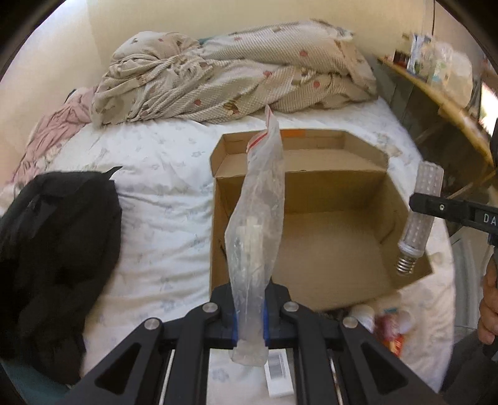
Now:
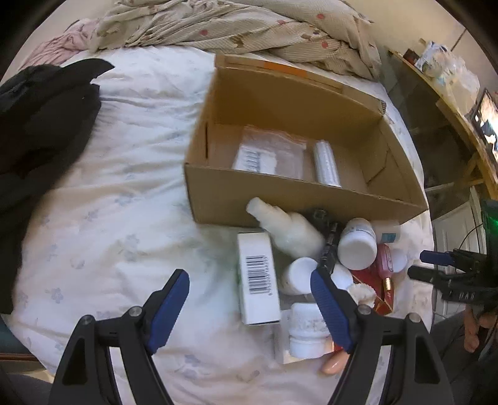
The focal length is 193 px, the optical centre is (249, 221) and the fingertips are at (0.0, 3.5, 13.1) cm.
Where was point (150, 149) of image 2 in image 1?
[178, 259]
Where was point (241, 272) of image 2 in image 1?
[265, 370]
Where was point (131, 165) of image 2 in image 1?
[166, 277]
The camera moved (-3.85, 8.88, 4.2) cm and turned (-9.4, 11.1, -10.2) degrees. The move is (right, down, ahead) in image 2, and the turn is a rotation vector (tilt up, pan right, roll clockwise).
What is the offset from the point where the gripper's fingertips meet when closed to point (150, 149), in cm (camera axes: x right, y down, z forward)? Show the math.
In image 1: (178, 259)
Lens distortion: too large to triangulate
Depth ≈ 23.7 cm
Right of the camera ≈ -14.3 cm
Down from the camera ≈ -10.4 cm
Offset = (right, down, depth) - fingertips = (-14.3, -10.4, 23.7) - (0.0, 3.5, 13.1) = (-14.3, -13.9, 10.6) cm
If I closed now, would that point be between the fingertips? no
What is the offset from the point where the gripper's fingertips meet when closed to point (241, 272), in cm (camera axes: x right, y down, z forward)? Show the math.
In image 1: (265, 370)
Lens distortion: too large to triangulate
Depth ≈ 15.7 cm
Right of the camera = (x - centre x) × depth / focal length = (241 - 249) × 15.7 / 193 = -0.7 cm
Down from the camera = (y - centre y) × depth / focal length = (272 - 221) × 15.7 / 193 = 4.1 cm
Offset = (right, down, depth) - fingertips = (-0.7, 4.1, 15.7) - (0.0, 3.5, 13.1) = (-0.7, 0.6, 2.6) cm
If I closed now, would that point be between the fingertips? no
